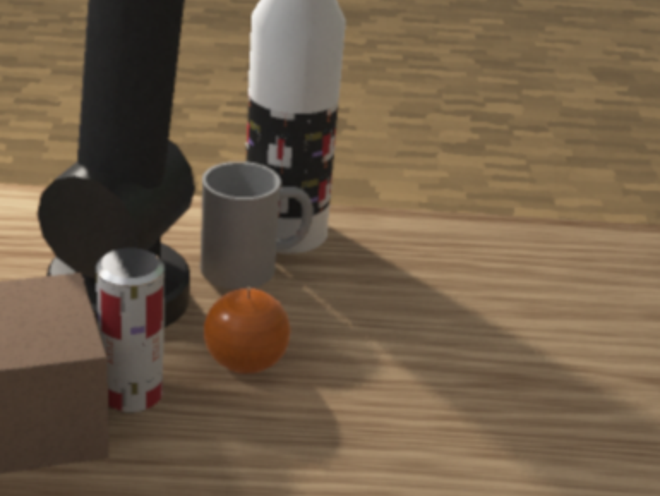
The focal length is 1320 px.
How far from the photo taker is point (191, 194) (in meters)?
1.21

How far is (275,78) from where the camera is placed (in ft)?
4.05

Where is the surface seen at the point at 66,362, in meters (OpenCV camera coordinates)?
(-0.198, 0.086, 0.984)

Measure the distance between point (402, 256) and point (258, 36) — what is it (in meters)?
0.27

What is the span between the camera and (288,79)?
123.2 cm

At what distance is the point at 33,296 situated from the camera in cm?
105.5

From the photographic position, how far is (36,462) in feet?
3.36

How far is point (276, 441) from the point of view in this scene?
1078 mm

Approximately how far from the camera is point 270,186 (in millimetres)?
1273

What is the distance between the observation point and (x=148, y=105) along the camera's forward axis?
109.2 centimetres

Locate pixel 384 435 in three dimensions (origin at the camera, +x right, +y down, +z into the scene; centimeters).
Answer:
(4.6, 15.5, 109.6)

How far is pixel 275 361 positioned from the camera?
1.14m

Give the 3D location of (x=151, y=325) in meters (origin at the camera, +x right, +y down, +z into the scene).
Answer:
(-0.143, 0.062, 1.053)
